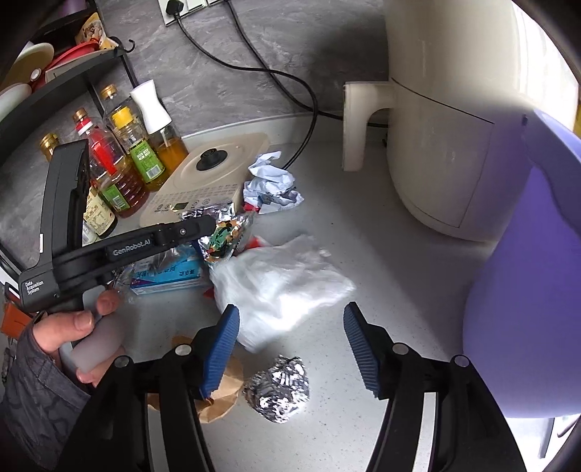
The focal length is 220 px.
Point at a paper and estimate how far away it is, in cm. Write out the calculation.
Location: (271, 190)
Edge pixels: (256, 160), (278, 210)
Size in pixels = √((278 - 256)² + (210 - 160)²) = 55 px
True size ≈ 6.0 cm
Distance from the camera = focal length · true size / size in pixels = 220 · 6.0 / 55 = 24.0 cm
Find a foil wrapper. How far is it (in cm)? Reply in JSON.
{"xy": [277, 392], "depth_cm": 11.3}
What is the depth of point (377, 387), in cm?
6.4
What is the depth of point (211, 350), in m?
0.077
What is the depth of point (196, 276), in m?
0.202
